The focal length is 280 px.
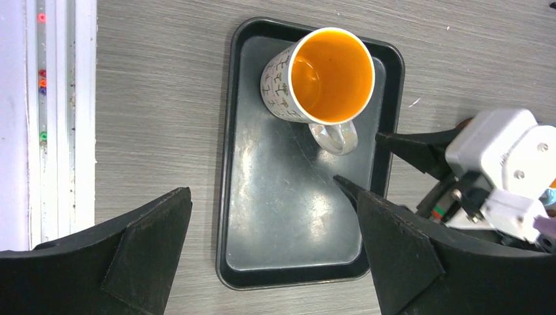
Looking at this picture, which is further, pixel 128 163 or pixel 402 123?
pixel 402 123

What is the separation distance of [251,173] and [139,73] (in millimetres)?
179

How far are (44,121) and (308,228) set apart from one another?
1.182ft

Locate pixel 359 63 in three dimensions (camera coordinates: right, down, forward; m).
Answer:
(0.081, -0.094, 0.280)

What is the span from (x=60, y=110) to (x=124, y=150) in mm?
85

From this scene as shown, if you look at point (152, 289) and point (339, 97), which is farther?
point (339, 97)

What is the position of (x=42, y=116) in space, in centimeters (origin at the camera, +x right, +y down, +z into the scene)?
(-27.6, -5.0, 32.9)

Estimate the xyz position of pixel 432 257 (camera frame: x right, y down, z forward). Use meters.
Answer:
(0.042, 0.027, 0.077)

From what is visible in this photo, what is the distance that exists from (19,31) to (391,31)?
0.457m

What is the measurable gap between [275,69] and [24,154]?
0.317m

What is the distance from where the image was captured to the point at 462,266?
6.5cm

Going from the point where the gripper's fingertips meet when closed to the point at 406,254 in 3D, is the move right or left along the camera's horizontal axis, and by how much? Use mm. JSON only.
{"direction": "right", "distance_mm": 45}

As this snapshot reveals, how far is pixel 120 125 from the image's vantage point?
32.4cm

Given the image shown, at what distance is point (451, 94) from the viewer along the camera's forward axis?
17.67 inches

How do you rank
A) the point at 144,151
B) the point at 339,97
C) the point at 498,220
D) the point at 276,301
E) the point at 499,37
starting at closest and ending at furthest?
the point at 498,220 → the point at 339,97 → the point at 144,151 → the point at 276,301 → the point at 499,37

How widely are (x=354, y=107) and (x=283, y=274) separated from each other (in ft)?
0.844

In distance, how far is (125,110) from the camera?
323 millimetres

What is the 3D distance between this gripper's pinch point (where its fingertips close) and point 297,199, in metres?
0.258

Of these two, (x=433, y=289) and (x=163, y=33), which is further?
(x=163, y=33)

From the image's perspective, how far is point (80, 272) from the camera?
66mm

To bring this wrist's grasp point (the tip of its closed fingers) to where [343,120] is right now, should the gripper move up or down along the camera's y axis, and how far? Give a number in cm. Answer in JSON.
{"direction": "up", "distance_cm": 5.5}

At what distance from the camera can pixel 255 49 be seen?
35.3 cm

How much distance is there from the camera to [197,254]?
374 millimetres

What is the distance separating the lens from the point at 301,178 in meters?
0.399

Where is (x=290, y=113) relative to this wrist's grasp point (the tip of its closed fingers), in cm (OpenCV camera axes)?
(1.6, -6.7, 15.5)

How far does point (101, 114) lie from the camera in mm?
317

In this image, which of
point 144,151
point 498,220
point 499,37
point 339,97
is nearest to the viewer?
point 498,220
